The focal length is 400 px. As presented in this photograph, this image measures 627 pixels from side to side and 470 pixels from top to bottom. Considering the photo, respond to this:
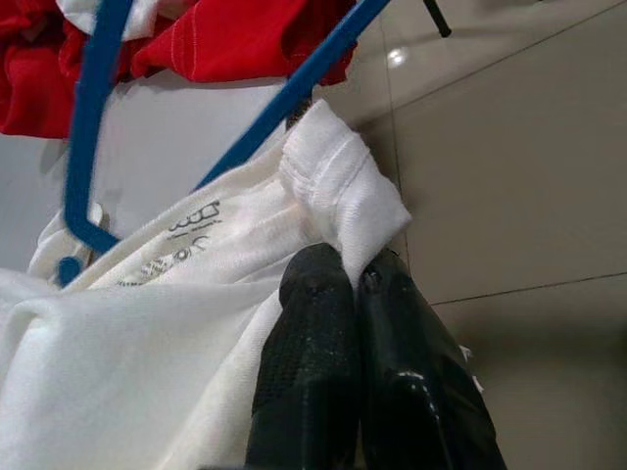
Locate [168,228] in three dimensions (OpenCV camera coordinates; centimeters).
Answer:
(-4.7, -0.4, 12.3)

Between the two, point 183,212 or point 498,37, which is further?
point 498,37

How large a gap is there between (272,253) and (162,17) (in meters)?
0.207

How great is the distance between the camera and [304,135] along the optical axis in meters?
0.091

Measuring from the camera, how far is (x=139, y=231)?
0.124 m

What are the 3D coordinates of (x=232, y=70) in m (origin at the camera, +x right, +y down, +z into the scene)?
(-0.041, -0.085, 0.193)

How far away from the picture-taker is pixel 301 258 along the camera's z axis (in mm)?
81

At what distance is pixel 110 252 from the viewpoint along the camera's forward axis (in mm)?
122

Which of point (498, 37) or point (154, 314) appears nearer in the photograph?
point (154, 314)

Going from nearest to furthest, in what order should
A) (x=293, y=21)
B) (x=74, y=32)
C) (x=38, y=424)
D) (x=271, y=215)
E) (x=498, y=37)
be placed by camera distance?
(x=38, y=424) → (x=271, y=215) → (x=293, y=21) → (x=74, y=32) → (x=498, y=37)

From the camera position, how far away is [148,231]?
124 mm

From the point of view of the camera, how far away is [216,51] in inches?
7.96

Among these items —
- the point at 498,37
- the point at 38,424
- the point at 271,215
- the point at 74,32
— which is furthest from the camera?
the point at 498,37

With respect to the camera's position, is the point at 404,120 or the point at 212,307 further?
the point at 404,120

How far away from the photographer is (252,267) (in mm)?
110

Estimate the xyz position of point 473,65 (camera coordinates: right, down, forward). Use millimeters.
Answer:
(370, -418, 909)

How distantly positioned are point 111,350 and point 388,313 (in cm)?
6.2

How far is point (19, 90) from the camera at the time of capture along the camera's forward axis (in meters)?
0.322

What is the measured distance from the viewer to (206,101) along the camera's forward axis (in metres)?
0.213

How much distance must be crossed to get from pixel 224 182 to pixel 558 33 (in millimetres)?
982

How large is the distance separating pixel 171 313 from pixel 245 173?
1.81 inches

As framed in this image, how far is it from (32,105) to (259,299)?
1.089ft

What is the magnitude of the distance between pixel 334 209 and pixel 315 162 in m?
0.013
